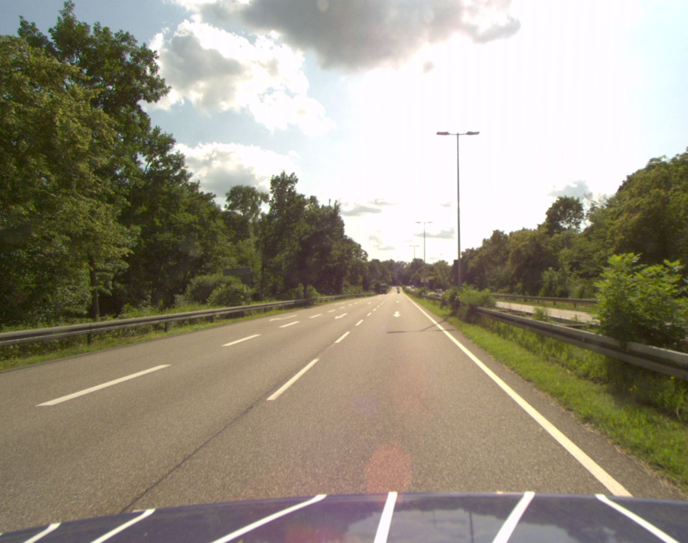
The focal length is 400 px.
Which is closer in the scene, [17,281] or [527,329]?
[527,329]

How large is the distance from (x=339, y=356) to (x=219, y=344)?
548 centimetres

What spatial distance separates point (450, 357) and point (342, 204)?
37.4 m

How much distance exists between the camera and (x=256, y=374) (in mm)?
8624

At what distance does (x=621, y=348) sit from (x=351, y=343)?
8448 mm

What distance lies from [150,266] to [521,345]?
37492mm

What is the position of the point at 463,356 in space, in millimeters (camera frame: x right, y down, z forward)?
(2884, 2050, 9298)

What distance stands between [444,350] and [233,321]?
601 inches

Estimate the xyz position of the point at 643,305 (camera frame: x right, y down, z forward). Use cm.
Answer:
(404, 45, 496)

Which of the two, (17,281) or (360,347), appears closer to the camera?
(360,347)

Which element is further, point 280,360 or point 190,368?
point 280,360

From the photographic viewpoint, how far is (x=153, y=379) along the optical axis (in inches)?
340

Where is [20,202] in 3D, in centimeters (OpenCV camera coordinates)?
(-895, -190, 1274)

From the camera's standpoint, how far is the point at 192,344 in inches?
569

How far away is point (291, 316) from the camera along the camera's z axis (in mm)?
27052

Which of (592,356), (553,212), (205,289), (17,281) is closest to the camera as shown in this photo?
(592,356)

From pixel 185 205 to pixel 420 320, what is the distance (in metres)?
27.5

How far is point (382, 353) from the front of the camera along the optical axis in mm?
10154

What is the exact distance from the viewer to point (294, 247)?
4839 centimetres

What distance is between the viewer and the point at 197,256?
1825 inches

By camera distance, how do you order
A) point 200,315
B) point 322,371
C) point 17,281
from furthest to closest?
point 200,315
point 17,281
point 322,371

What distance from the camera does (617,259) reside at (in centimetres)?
2594

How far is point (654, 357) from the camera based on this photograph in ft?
16.1
